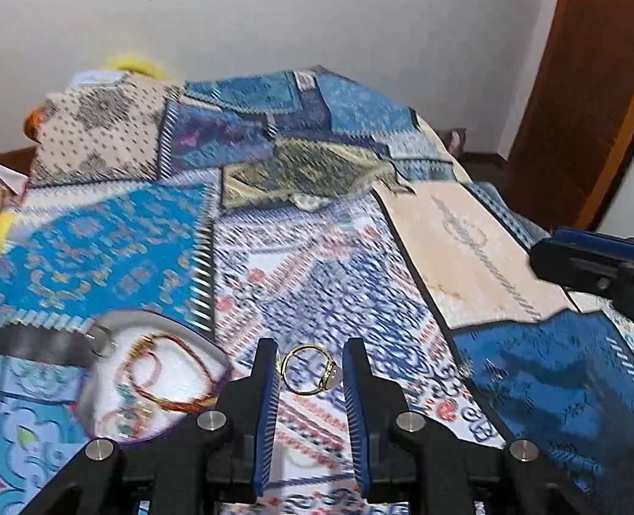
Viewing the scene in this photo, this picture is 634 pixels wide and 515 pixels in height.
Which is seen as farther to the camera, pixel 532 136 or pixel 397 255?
pixel 532 136

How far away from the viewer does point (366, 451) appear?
0.239 ft

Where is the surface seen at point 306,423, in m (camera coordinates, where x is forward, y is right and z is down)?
(0.183, -0.005, 0.087)

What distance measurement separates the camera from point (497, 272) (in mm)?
332

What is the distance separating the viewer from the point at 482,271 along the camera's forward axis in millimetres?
325

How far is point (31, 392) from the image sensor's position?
0.617 ft

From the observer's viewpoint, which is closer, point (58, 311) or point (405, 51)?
point (58, 311)

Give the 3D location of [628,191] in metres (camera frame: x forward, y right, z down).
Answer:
(0.909, 1.046, -0.221)

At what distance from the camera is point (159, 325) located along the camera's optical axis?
227 millimetres

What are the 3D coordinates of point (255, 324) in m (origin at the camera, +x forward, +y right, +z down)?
(0.276, -0.046, 0.051)

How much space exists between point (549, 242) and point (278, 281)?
0.714 feet

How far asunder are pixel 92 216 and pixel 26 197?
9.74 inches

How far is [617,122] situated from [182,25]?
1935 mm

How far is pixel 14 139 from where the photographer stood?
109.8 centimetres

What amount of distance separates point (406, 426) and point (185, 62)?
4.914ft

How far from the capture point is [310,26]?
1301 millimetres

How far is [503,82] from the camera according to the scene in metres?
1.793

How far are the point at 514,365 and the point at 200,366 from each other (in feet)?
0.663

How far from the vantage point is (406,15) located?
137.7 centimetres

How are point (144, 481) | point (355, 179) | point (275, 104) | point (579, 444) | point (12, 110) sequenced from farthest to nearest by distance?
1. point (12, 110)
2. point (275, 104)
3. point (355, 179)
4. point (579, 444)
5. point (144, 481)

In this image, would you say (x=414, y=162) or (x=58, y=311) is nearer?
(x=58, y=311)

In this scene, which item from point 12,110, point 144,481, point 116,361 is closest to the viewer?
point 144,481

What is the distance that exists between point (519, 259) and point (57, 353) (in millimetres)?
429
